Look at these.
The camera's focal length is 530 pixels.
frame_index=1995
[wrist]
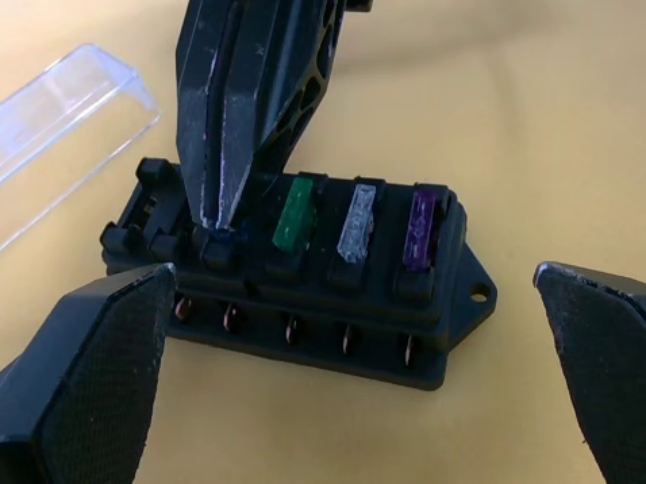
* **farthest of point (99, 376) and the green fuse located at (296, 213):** green fuse located at (296, 213)
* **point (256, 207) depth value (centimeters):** 14.2
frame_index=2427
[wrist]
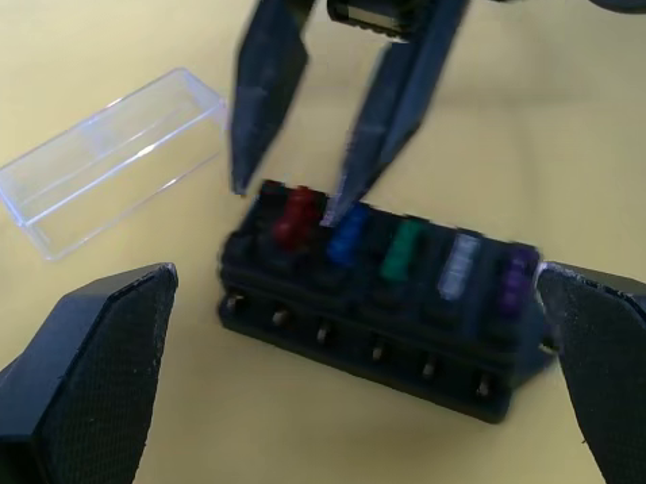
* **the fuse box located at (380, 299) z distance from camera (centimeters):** 15.6
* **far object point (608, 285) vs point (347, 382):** point (347, 382)
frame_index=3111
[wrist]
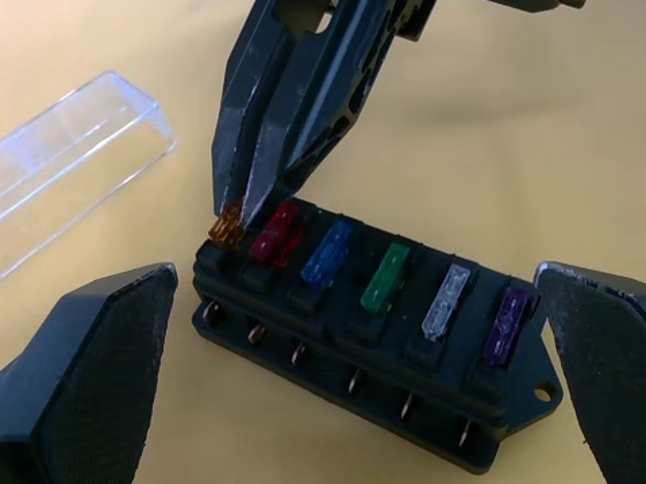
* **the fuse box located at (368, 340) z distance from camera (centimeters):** 14.8
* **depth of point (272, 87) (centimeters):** 14.3
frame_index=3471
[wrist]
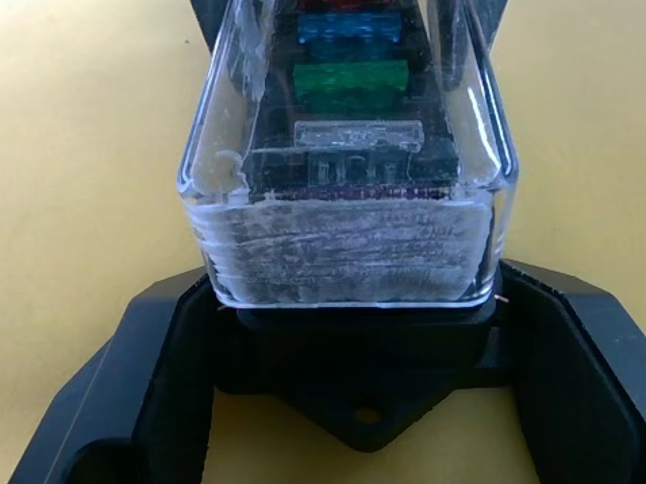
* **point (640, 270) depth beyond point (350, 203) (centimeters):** 3.4
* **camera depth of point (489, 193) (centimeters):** 7.3
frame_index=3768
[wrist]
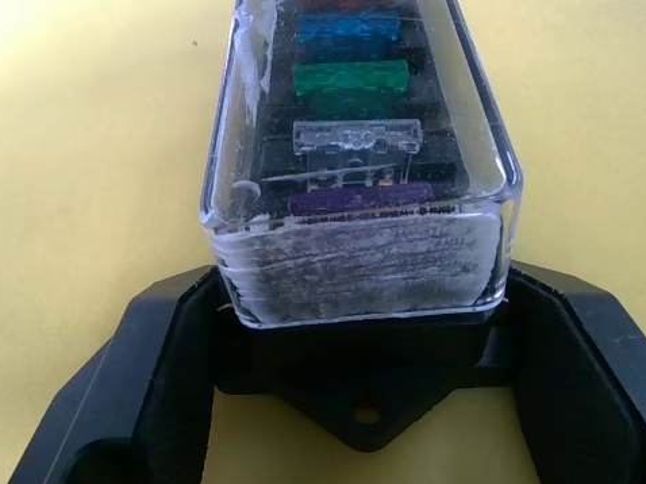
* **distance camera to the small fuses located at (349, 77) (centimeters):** 9.7
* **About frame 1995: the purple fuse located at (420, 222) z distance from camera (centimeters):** 13.1
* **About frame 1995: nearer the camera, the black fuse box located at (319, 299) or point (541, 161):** black fuse box located at (319, 299)
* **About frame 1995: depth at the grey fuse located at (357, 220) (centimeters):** 13.4
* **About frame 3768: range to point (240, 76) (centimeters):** 10.0
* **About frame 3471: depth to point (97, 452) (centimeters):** 5.6
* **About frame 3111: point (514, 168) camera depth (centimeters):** 19.7
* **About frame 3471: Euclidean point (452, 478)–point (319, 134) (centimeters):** 5.9
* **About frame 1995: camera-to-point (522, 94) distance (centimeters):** 18.8
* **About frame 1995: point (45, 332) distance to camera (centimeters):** 6.8
